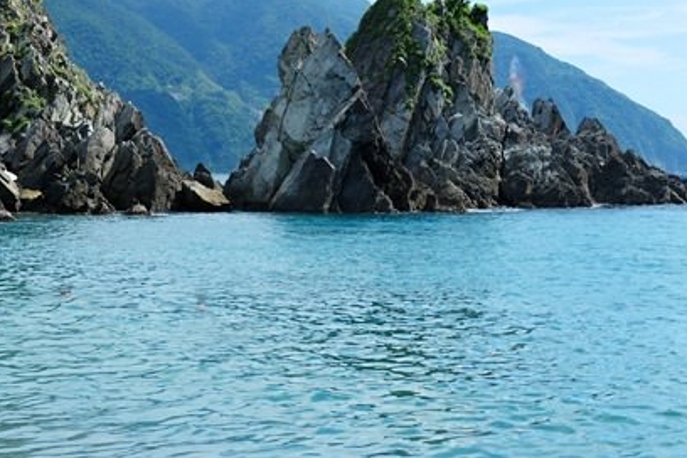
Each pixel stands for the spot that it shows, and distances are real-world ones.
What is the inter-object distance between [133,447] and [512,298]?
893 inches

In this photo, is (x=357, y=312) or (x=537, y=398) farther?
(x=357, y=312)

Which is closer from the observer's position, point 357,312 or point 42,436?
point 42,436

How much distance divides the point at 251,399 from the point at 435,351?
23.4 feet

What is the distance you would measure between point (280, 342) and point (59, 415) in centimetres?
902

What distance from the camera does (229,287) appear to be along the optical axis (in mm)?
39935

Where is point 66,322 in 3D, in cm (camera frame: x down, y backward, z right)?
(276, -2978, -822)

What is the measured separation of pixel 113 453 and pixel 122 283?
24.3 m

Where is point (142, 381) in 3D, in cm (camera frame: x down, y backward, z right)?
(328, -2166, -434)

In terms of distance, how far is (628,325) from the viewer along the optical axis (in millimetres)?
30362

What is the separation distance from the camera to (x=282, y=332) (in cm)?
2860

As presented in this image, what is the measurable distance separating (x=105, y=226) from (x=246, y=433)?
182 feet

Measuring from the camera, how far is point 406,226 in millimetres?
76903

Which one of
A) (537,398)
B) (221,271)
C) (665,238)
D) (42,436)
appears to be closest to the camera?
(42,436)

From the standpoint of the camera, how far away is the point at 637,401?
2013 centimetres

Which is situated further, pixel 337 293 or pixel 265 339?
pixel 337 293

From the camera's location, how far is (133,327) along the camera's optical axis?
2917 centimetres

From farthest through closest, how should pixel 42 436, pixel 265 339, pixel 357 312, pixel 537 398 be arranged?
pixel 357 312 > pixel 265 339 > pixel 537 398 > pixel 42 436

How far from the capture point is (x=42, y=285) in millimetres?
38348

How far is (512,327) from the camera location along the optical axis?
30.0 metres

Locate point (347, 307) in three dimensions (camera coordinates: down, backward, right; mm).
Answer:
(2711, -34276, 159)

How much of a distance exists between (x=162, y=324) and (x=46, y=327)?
330 cm

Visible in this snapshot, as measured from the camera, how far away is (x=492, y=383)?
21817 mm
